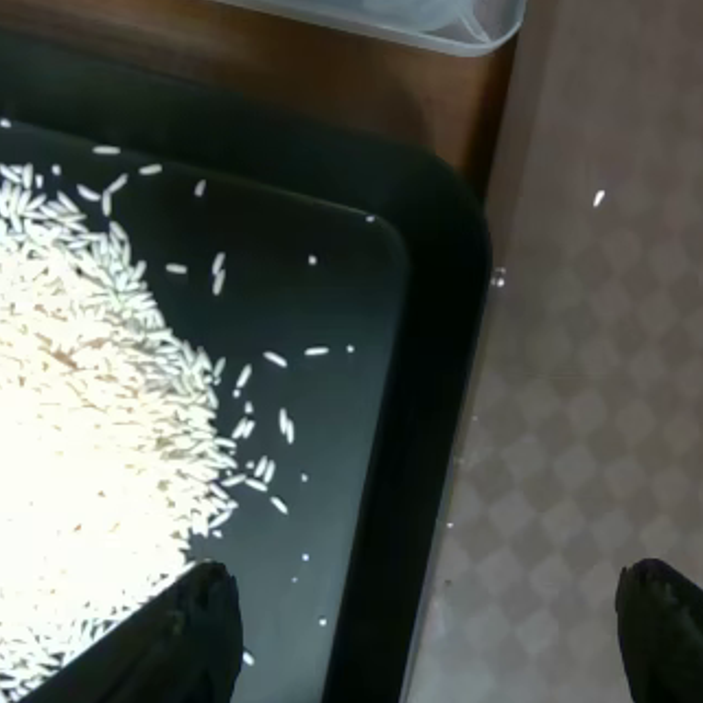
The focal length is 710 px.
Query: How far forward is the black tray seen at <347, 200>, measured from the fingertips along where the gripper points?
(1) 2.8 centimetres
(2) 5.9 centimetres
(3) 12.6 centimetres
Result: (3) 12.6 centimetres
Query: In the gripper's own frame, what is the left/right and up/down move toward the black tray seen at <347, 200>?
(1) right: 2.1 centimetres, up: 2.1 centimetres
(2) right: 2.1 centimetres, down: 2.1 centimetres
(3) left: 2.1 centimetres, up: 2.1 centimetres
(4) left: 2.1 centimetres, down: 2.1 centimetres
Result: (3) left: 2.1 centimetres, up: 2.1 centimetres
